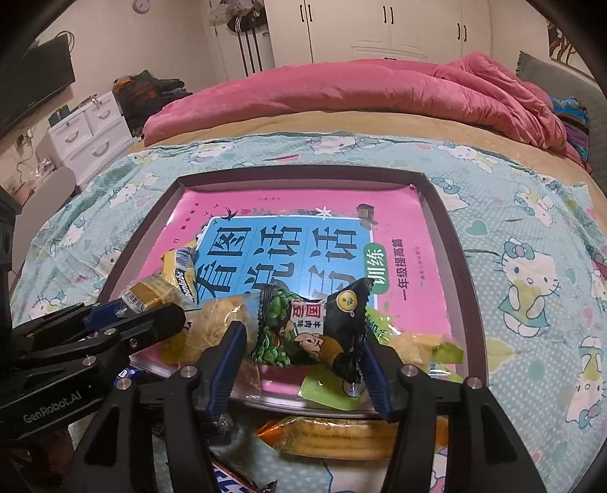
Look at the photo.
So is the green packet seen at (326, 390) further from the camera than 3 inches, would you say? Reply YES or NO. YES
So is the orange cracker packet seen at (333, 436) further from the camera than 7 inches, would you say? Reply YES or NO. NO
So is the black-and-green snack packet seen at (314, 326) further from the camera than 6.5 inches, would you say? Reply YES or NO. NO
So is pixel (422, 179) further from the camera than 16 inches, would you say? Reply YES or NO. NO
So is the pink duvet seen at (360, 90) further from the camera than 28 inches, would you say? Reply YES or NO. NO
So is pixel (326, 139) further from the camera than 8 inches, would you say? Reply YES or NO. YES
